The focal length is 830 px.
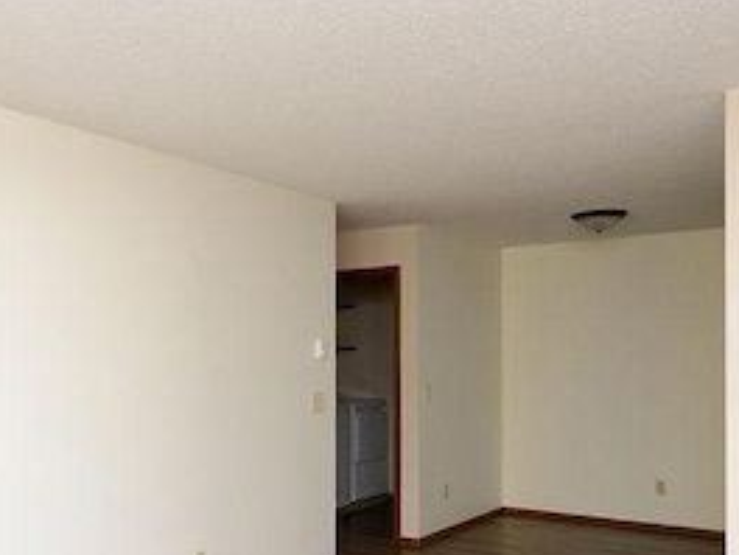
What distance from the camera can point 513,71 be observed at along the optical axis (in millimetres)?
2994

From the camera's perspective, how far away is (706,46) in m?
2.82

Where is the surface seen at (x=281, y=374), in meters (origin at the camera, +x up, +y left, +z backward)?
(-0.56, 0.52, -4.68)

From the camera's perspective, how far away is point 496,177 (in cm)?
463

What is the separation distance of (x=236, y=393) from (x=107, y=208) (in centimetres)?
123

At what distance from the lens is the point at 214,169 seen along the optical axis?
430cm

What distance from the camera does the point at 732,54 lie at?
2902 millimetres

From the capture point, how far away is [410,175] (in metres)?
4.50

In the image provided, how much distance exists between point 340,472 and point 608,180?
3.42 meters

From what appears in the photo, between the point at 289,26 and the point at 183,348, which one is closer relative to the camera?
the point at 289,26

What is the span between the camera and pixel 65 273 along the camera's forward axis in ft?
11.4

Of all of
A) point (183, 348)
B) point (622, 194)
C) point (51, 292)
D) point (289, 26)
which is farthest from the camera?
point (622, 194)

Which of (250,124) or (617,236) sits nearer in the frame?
(250,124)

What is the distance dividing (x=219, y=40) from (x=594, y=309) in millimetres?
4923

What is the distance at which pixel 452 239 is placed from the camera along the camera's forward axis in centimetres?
647

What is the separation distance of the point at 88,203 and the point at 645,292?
4614 millimetres

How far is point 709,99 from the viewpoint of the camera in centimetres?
336

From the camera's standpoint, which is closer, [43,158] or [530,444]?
[43,158]

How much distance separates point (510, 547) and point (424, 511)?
2.19 ft

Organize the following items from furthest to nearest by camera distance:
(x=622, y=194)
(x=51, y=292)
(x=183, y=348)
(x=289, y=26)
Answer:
(x=622, y=194), (x=183, y=348), (x=51, y=292), (x=289, y=26)

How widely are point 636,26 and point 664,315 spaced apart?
4.37m

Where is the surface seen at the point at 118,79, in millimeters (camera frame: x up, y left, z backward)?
(690, 898, -2957)

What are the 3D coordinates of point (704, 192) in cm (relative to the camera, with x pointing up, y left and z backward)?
(47, -195, -517)
